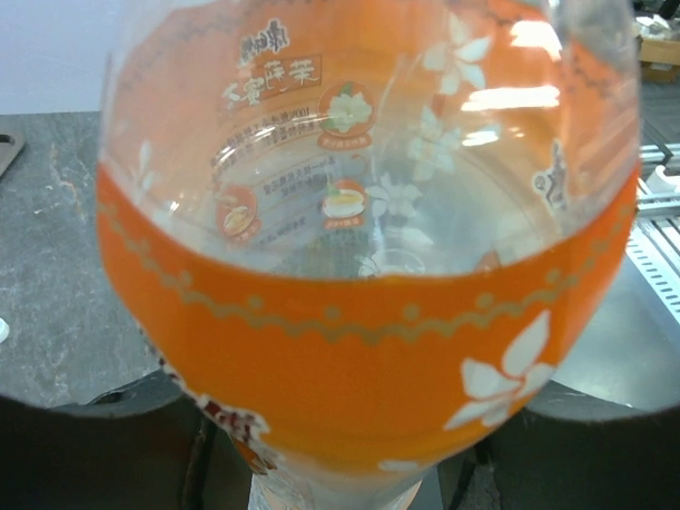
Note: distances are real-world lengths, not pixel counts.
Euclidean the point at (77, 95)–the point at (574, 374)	86.2 cm.
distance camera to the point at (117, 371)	45.6 cm.
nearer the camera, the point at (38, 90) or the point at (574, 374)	The point at (574, 374).
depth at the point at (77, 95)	74.5 cm.
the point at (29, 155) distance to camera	65.6 cm.
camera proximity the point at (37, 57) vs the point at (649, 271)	The point at (649, 271).
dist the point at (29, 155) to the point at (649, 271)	91.0 cm.
